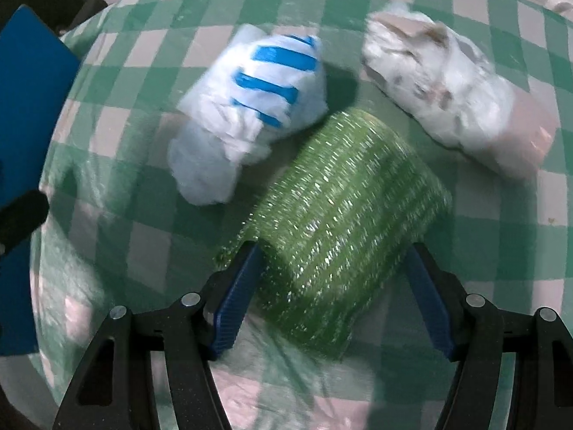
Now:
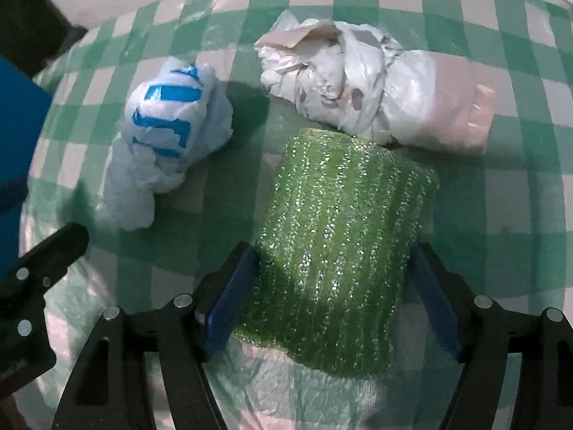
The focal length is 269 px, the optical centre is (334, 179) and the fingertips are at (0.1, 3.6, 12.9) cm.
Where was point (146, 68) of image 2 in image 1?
[206, 35]
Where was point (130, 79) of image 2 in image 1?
[187, 44]
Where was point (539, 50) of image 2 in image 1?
out of view
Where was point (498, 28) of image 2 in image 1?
[546, 48]
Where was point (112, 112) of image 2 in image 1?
[164, 76]
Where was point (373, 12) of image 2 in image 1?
[446, 20]
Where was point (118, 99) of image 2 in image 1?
[173, 63]
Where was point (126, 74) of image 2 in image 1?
[181, 38]
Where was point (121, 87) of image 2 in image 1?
[176, 51]
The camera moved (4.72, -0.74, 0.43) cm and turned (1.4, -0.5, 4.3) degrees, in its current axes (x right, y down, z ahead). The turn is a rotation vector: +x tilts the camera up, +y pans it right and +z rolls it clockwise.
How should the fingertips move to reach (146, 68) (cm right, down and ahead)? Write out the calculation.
Match in image 1: (206, 35)
Lens distortion: too large to triangulate
Estimated depth ≈ 15.1 cm
Right of the camera ≈ -14.0 cm
Down from the camera ≈ -8.2 cm
From the fingertips = (right, down, depth) - fingertips = (-14.0, -8.2, 15.1) - (0.1, 3.6, 12.9) = (-14.1, -11.8, 2.2) cm
Between the fingers? no
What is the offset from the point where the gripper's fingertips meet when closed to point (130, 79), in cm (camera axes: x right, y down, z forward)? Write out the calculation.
Match in image 1: (187, 44)
Lens distortion: too large to triangulate
Estimated depth ≈ 15.0 cm
Right of the camera ≈ -15.5 cm
Down from the camera ≈ -7.6 cm
From the fingertips = (right, down, depth) - fingertips = (-15.5, -7.6, 15.0) - (0.1, 3.6, 12.9) = (-15.6, -11.2, 2.1) cm
Between the fingers? no
